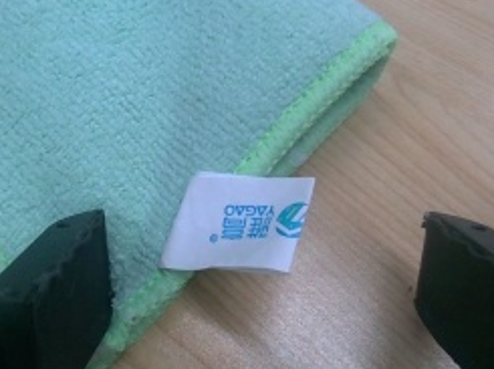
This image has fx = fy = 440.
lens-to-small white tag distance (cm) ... 8.5
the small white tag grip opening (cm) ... 2.4
